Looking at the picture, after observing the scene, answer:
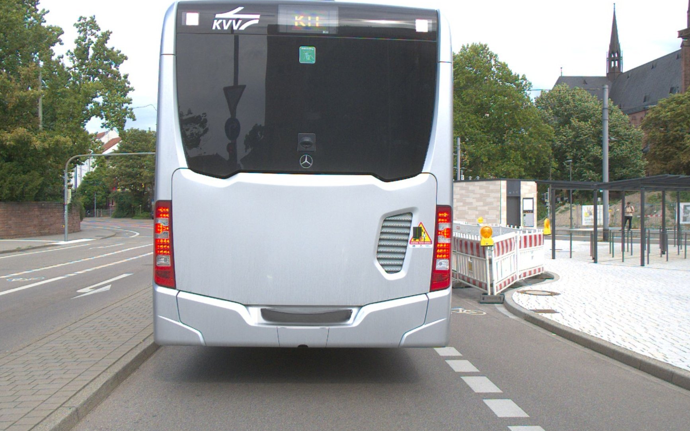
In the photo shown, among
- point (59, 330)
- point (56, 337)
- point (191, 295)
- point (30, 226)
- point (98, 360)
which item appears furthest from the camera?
point (30, 226)

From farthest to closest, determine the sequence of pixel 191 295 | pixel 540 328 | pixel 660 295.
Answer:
pixel 660 295 > pixel 540 328 > pixel 191 295

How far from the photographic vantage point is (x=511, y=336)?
8.17 metres

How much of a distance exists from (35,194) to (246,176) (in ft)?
137

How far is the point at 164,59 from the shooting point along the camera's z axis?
5.07m

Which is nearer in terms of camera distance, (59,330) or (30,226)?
(59,330)

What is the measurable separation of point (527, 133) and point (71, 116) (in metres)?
52.0

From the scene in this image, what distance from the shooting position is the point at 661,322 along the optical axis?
347 inches

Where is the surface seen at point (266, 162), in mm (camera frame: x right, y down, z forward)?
(-632, -400, 5124)

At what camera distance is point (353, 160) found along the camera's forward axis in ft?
17.2

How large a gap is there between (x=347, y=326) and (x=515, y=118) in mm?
72340

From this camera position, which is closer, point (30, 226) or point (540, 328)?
point (540, 328)

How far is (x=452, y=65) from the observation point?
17.3ft

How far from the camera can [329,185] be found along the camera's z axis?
16.9 ft

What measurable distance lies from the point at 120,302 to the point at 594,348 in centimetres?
696

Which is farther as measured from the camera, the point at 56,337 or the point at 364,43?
the point at 56,337

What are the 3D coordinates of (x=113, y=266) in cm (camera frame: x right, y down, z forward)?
(-712, 151, 1968)

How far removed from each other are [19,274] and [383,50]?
16.0m

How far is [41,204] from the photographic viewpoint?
150 ft

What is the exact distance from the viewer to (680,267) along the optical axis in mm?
18196

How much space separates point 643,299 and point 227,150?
29.7 feet

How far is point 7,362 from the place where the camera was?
238 inches

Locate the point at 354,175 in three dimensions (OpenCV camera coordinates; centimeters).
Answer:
(7, -31, 517)
